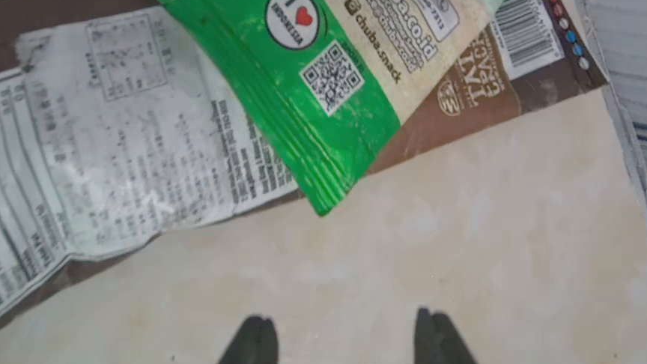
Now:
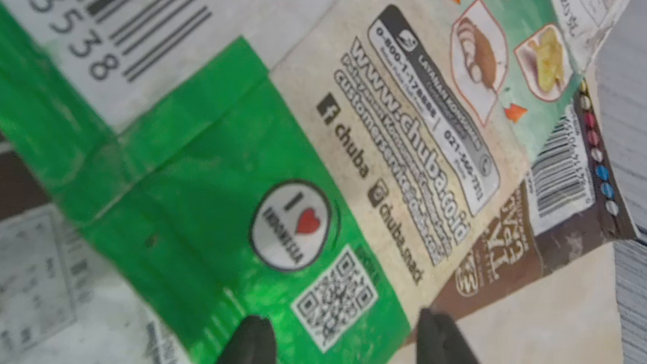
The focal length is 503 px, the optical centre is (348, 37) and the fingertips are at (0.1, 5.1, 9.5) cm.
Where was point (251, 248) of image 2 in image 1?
[266, 28]
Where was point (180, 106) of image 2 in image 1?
out of view
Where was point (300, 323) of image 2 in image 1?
[307, 88]
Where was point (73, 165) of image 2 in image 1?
out of view
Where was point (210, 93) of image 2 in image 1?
out of view
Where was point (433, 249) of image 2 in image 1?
[407, 59]
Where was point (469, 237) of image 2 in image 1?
[439, 58]
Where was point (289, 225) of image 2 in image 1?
[290, 16]
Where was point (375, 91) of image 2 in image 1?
out of view
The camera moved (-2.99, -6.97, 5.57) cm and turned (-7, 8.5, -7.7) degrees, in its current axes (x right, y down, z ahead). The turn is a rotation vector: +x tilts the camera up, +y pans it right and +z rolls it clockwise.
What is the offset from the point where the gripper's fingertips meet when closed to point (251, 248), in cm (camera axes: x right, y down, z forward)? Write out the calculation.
In image 1: (266, 28)
Lens distortion: small
Without the rotation = (266, 28) rotated by (7, -8.5, 7.7) degrees = (192, -52)
Parallax in y = -52 - 248 = -300 px
Pixels from centre = -52 - 37 = -89 px
Depth = (focal length * move down - pixels from centre * move ahead) / parallax = (503 * (-6.97) - (-89) * 5.57) / (-300) = (-3505.91 - (-495.73)) / (-300) = -3010.18 / (-300) = 10.0 cm
Right of the camera ~ -1.9 cm
Down from the camera ~ 3.9 cm
Offset = (right, down, depth) - fingertips = (-1.9, 3.9, 10.0) - (0.1, 5.1, 9.5) = (-2.0, -1.2, 0.5) cm
Between the fingers? maybe
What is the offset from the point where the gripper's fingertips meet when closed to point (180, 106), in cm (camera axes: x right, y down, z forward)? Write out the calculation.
In image 1: out of view, so can't triangulate
Estimated depth ~ 9.8 cm
Right of the camera = (x - centre x) * depth / focal length = (180 - 348) * 9.8 / 503 = -3.3 cm
Down from the camera = (y - centre y) * depth / focal length = (106 - 37) * 9.8 / 503 = 1.3 cm
Offset = (right, down, depth) - fingertips = (-3.3, 1.3, 9.8) - (0.1, 5.1, 9.5) = (-3.4, -3.8, 0.3) cm
Between the fingers? no
